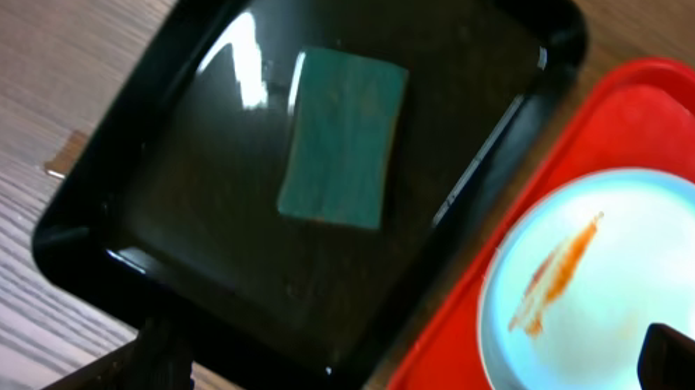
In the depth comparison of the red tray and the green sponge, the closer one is the green sponge.
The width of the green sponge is 5.1 cm.
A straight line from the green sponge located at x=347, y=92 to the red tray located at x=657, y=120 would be 19.5 cm long.
